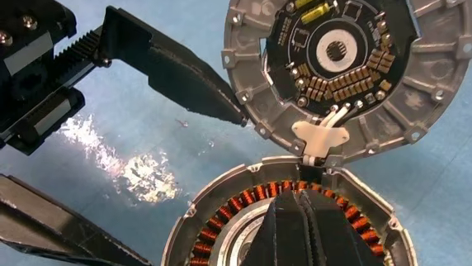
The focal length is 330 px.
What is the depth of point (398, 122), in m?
0.131
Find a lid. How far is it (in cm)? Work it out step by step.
Pixel: (345, 58)
Edges: (224, 65), (467, 65)
Size in the image = 467 - 224 = 243 px
Physical size: about 9.5 cm
Distance from the camera = focal length * physical size / size in the image = 330 * 9.5 / 243 = 12.9 cm
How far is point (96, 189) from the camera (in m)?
0.189
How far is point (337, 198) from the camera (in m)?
0.145
